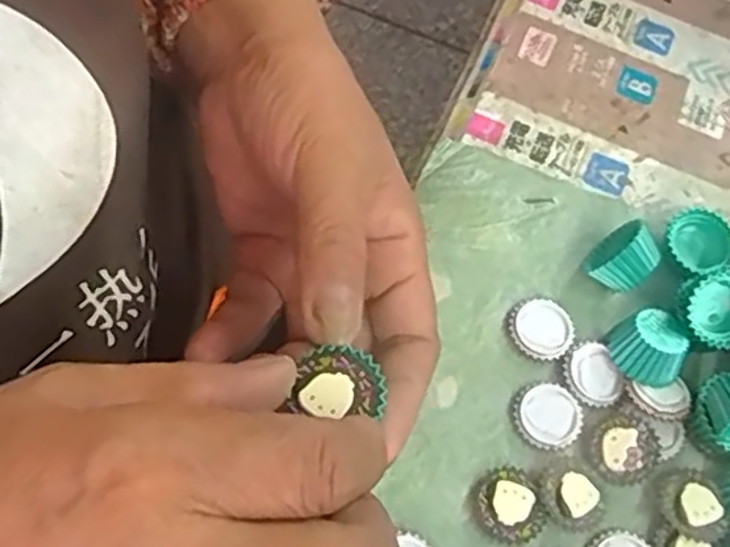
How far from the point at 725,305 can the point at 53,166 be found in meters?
0.269

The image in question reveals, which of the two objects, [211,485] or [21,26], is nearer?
[211,485]

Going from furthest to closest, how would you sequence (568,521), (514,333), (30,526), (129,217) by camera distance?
1. (514,333)
2. (568,521)
3. (129,217)
4. (30,526)

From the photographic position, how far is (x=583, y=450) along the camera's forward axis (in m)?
0.322

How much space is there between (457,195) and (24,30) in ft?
0.654

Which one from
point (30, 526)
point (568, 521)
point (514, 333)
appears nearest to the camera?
point (30, 526)

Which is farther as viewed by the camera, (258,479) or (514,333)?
(514,333)

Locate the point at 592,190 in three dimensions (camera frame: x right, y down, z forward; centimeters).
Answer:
(10.8, -4.0, 37.6)

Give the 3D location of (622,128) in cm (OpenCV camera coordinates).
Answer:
(12.8, -7.2, 39.5)

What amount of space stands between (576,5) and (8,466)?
36.8cm

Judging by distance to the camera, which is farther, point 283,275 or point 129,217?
point 283,275

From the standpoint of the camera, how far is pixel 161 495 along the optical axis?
17.0cm

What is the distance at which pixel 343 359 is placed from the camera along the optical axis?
251mm

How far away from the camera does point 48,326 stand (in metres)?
0.267

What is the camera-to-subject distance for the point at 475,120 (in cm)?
38.8

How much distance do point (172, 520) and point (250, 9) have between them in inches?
7.59

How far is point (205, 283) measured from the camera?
37.8 centimetres

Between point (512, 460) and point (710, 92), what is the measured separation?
0.227m

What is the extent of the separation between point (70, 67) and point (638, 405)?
246 millimetres

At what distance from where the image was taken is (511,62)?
406mm

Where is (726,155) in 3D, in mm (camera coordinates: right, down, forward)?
(181, -59, 395)

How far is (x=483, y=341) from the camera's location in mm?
339

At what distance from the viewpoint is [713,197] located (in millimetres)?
384
